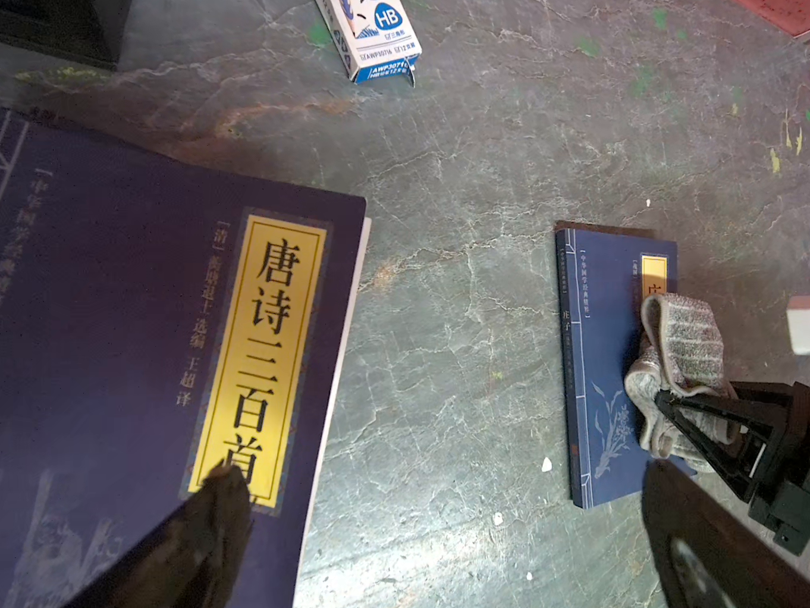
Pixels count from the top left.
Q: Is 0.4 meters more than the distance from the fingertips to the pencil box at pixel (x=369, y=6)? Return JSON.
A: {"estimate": true}
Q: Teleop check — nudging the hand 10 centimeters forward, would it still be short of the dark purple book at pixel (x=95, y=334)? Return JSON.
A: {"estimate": false}
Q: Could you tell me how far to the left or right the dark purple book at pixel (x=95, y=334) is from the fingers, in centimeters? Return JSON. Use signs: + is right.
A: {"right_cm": -11.7}
